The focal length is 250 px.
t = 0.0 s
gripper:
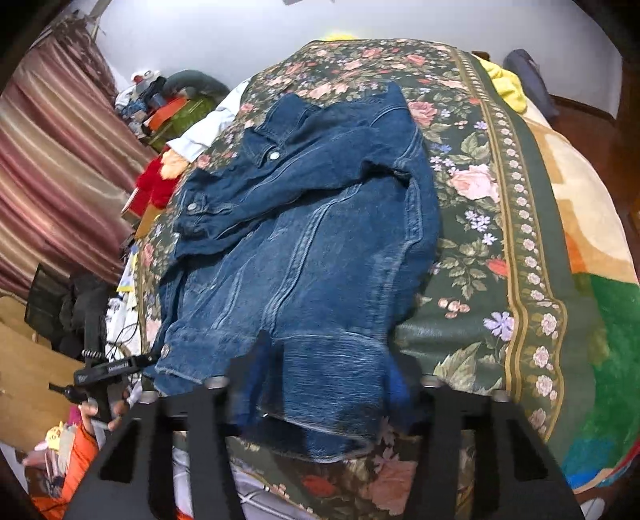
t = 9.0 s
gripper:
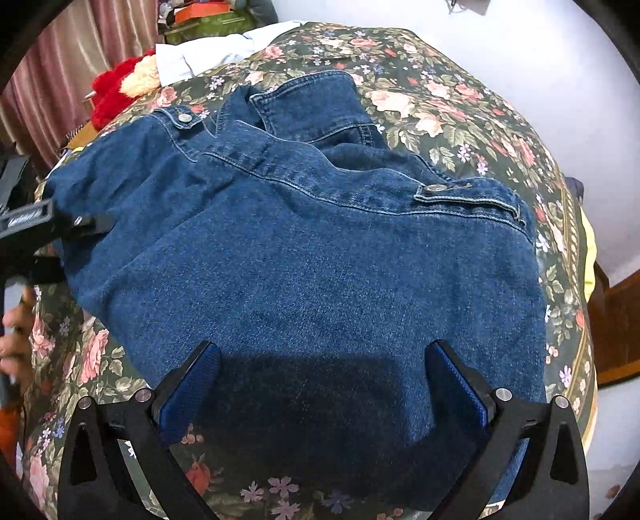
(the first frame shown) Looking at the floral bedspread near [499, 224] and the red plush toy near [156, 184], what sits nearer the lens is the floral bedspread.
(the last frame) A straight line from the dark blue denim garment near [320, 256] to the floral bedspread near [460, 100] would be forty-nine centimetres long.
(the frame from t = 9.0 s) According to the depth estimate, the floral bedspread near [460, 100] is thirty-five centimetres from the camera.
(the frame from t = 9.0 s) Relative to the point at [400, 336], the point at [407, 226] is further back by three centimetres.
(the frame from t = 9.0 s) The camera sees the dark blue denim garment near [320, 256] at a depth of fifteen centimetres.
